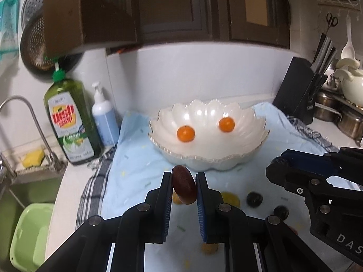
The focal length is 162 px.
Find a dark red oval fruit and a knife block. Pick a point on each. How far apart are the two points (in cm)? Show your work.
Dark red oval fruit: at (184, 188), depth ≈ 11.1 cm
Knife block: at (301, 94), depth ≈ 42.2 cm
Gap in the image plane ≈ 43.1 cm
Depth gap = 42.2 - 11.1 = 31.1 cm
Total distance = √(gap in the image plane² + depth gap²) = √(43.1² + 31.1²) = 53.1 cm
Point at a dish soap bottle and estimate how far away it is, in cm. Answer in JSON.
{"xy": [71, 120], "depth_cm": 30.9}
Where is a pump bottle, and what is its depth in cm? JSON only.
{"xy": [105, 120], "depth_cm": 37.8}
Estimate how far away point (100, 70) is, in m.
0.374
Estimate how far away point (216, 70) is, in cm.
47.7
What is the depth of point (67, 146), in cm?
32.9
